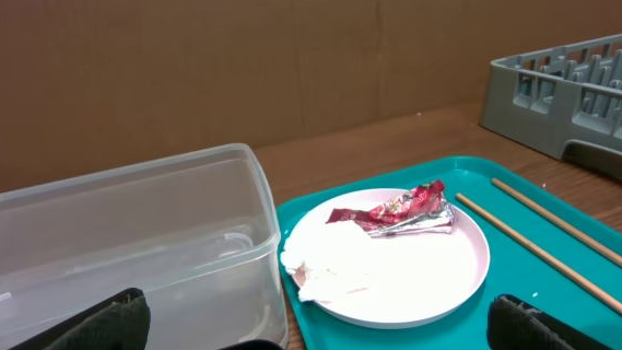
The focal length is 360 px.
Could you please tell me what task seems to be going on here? Clearing up after a meal
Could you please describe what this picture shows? A teal tray holding a pale plate with a crumpled white tissue and a shiny red and silver wrapper, plus two wooden sticks, sits on a wooden surface between a clear plastic bin and a grey rack.
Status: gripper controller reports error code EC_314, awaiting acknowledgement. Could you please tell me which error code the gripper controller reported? Error code EC_314
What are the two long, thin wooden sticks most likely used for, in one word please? Eating
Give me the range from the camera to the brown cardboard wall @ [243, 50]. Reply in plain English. The z-distance from the camera to the brown cardboard wall @ [243, 50] is 0.551 m.
